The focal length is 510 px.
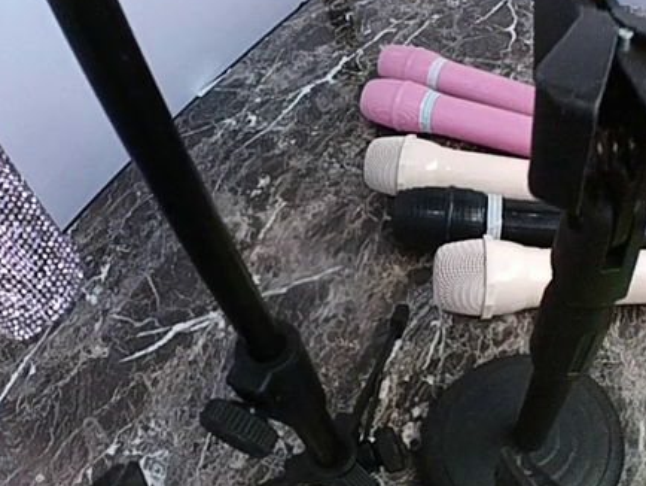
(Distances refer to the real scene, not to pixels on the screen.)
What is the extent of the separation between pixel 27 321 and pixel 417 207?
0.25m

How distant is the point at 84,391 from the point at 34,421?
46 millimetres

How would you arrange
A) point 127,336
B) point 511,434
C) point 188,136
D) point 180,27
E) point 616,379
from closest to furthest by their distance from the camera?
1. point 511,434
2. point 616,379
3. point 127,336
4. point 188,136
5. point 180,27

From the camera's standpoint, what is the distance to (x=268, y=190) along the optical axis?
43.2 cm

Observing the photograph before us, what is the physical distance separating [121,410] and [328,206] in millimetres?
217

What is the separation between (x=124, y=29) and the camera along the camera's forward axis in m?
0.07

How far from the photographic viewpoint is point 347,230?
381 millimetres

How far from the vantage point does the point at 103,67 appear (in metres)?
0.07

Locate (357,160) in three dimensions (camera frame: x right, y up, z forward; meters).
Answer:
(0.030, 0.071, 0.434)

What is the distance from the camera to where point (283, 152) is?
1.519 ft

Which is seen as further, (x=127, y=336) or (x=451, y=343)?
(x=127, y=336)

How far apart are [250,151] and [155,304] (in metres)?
0.18

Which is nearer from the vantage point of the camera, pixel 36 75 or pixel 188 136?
pixel 36 75

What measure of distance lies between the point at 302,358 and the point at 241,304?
3.3 centimetres

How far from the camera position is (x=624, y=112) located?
0.08 metres

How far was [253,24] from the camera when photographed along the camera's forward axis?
26.78 inches

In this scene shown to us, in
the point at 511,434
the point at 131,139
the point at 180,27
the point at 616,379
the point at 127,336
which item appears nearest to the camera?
the point at 131,139

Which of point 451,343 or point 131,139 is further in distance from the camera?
point 451,343

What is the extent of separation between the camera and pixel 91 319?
1.222 feet

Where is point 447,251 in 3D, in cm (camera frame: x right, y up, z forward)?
(7.2, -0.5, 29.2)

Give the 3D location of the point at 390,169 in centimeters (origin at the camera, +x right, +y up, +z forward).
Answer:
(4.8, 5.2, 36.0)

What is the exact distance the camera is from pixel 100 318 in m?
0.37

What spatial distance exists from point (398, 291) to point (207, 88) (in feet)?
1.37
